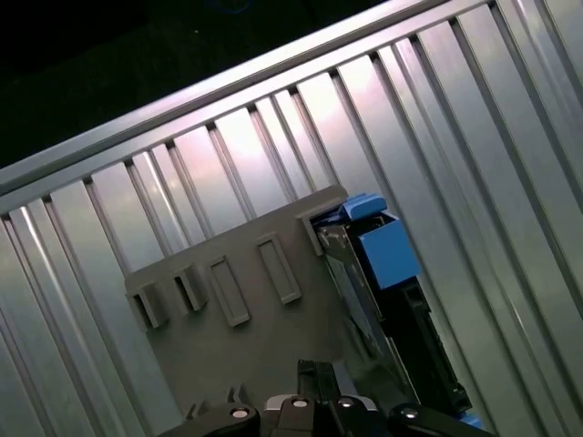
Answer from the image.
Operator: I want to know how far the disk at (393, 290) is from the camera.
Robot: I'd estimate 16.3 cm.
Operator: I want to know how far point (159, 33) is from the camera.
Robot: I'd estimate 112.2 cm.
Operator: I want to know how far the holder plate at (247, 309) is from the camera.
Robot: I'd estimate 30.1 cm.
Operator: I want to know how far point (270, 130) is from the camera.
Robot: I'd estimate 31.9 cm.
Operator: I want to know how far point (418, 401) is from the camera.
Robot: I'd estimate 16.4 cm.
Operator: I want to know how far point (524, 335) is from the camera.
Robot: I'd estimate 32.0 cm.
